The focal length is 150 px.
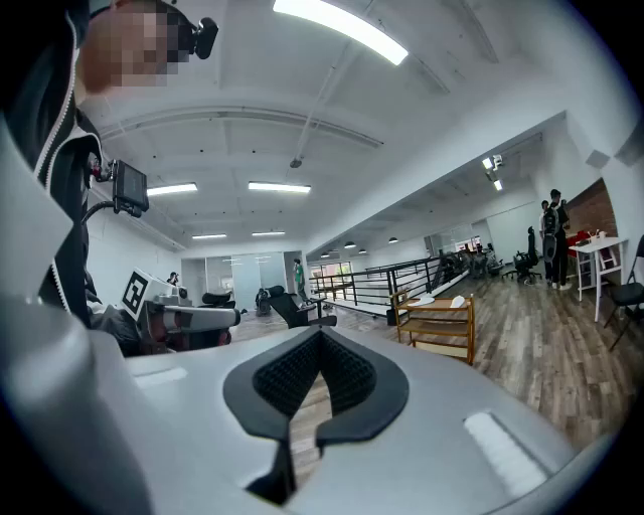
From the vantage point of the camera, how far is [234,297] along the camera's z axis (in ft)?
17.836

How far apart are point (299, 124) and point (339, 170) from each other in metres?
1.851

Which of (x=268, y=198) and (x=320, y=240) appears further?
(x=320, y=240)

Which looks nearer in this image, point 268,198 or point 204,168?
point 204,168

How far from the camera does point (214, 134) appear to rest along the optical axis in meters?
1.953

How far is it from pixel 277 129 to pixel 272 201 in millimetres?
2794

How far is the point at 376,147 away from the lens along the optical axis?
271.9 centimetres

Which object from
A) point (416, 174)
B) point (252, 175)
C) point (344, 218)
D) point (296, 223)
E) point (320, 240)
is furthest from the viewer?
point (296, 223)

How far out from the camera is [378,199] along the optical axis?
9.587 feet

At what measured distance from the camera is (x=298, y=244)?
6713mm

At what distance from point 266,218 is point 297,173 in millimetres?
3083

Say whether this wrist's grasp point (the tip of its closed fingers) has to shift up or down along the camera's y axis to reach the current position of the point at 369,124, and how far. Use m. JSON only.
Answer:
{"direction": "up", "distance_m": 2.278}

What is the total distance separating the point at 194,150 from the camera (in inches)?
82.76

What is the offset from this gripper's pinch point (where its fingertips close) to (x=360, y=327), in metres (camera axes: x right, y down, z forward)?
(0.725, 1.379, 2.538)

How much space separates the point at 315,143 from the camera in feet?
8.876

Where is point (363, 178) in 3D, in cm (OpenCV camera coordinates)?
(95.9, -170.2, 328.4)

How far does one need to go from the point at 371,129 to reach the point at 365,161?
0.880 metres

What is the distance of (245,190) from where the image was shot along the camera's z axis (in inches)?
154.06

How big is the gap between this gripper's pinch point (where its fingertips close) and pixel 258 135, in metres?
3.287

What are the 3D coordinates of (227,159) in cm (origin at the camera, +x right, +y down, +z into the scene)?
(-201.4, -196.1, 263.8)

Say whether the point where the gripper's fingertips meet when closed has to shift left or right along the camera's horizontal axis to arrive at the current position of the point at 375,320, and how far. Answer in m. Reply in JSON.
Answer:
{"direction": "right", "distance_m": 1.099}

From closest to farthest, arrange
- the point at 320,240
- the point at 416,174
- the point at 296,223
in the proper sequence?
the point at 416,174
the point at 320,240
the point at 296,223

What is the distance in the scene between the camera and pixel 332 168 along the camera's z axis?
3573 millimetres

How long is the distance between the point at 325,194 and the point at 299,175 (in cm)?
134.0

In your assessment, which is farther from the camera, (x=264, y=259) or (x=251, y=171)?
(x=264, y=259)

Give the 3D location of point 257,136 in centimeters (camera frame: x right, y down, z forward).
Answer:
(-121.0, -213.1, 228.6)

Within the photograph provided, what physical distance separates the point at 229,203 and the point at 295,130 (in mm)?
3329
